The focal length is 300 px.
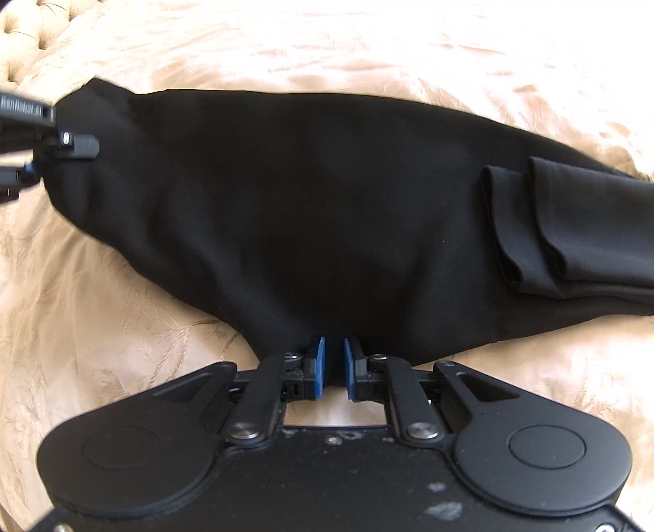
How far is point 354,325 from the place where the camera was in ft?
0.48

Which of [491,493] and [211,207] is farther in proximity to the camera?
[211,207]

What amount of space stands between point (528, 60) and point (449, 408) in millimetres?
353

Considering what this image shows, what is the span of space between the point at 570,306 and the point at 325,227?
0.493ft

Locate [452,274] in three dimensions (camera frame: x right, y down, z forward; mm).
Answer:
(61, 3, 152)

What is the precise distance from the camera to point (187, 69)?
26.3 centimetres

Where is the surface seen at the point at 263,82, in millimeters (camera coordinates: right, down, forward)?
(-64, -166, 229)

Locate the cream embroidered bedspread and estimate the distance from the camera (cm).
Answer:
(122, 319), 16.8 cm

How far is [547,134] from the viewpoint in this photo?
186 millimetres

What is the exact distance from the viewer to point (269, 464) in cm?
4.7

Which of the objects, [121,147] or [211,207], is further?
[121,147]

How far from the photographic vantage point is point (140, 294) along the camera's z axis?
0.568 ft

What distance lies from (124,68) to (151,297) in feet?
1.39

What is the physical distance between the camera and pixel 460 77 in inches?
8.28

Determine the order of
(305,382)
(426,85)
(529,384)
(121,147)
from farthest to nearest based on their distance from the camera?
1. (426,85)
2. (121,147)
3. (529,384)
4. (305,382)

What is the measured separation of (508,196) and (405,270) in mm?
83

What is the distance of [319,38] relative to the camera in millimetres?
256

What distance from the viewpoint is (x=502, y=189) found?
0.529 feet
